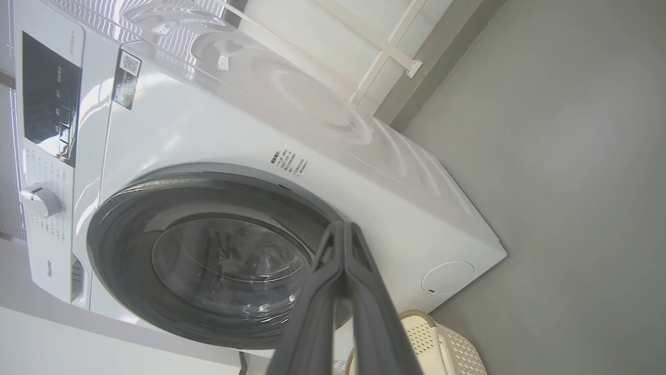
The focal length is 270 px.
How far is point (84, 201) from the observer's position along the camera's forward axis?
0.397m

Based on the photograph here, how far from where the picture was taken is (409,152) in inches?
25.35

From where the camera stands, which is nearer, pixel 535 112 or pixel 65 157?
pixel 65 157

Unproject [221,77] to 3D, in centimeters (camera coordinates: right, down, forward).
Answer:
(-15.2, -15.0, 35.6)

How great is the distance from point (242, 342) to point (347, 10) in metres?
1.105

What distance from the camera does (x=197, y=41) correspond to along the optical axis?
40.3 cm

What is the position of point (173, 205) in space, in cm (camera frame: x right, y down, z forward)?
(-22.9, 2.6, 37.6)

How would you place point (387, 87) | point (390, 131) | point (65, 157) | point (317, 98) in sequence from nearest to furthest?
1. point (65, 157)
2. point (317, 98)
3. point (390, 131)
4. point (387, 87)

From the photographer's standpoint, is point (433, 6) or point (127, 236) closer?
point (127, 236)

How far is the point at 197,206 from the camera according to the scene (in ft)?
1.258

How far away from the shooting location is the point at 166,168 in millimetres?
365

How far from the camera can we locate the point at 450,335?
44.4cm

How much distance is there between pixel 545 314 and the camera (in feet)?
1.353

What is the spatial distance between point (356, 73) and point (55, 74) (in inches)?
37.97

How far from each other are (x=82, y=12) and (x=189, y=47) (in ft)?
0.387

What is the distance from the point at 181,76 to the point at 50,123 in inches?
8.15

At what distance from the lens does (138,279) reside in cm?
47.7

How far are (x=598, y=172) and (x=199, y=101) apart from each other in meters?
0.620

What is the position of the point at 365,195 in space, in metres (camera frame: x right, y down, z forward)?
(0.048, 0.012, 0.397)

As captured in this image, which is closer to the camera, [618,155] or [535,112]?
[618,155]

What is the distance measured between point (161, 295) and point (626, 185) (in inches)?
32.57

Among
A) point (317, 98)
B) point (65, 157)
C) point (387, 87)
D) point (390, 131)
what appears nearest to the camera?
point (65, 157)

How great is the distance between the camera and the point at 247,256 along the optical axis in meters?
0.520
